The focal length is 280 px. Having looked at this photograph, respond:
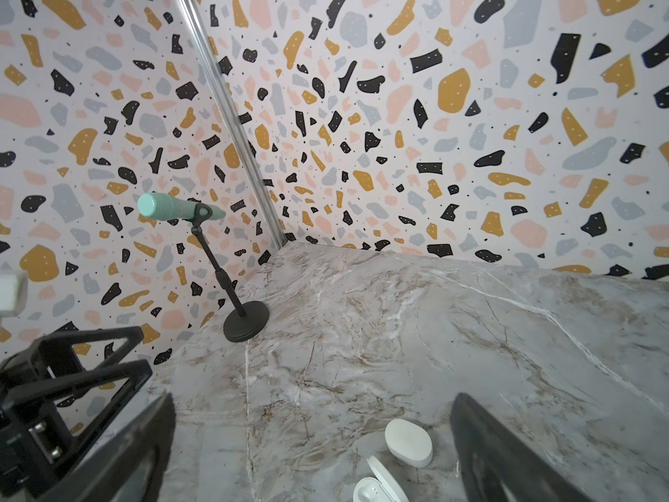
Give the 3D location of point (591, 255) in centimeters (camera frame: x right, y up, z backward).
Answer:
(46.3, -0.8, -55.0)

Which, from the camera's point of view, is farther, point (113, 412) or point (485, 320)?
point (485, 320)

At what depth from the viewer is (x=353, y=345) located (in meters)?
0.546

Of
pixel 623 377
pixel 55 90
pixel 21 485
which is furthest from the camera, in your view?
pixel 55 90

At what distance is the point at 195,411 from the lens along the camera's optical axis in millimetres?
514

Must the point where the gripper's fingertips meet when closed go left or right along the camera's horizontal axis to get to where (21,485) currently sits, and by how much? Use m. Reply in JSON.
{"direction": "left", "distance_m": 0.198}

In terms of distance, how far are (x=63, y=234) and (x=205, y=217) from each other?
0.935ft

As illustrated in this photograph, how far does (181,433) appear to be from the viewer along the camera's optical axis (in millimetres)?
483

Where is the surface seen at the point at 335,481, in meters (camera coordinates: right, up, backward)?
(0.000, -0.286, -0.377)

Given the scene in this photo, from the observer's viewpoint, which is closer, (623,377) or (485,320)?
(623,377)

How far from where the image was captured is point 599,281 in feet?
1.723

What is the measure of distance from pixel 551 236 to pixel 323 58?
1.840 feet

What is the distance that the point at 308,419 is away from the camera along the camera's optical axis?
453 millimetres

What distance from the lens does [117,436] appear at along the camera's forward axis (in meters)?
0.070

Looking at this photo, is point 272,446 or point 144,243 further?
point 144,243

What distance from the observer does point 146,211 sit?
434mm

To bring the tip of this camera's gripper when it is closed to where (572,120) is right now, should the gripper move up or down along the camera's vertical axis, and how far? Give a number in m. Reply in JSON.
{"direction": "up", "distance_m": 0.238}

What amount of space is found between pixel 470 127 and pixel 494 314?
1.046 feet

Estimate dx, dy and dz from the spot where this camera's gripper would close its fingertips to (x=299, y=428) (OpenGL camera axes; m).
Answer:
(-0.049, -0.213, -0.351)

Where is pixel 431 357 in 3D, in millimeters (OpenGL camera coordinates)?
(160, -167, -488)

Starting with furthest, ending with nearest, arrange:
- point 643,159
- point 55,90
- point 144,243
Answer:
point 144,243 → point 55,90 → point 643,159

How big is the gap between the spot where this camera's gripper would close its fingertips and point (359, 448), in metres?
0.375

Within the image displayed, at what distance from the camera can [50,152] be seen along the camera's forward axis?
497mm

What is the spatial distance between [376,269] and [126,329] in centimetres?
53.8

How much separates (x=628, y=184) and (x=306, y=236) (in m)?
0.720

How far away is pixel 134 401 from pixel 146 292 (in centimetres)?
22.8

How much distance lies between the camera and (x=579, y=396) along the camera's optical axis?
0.393 metres
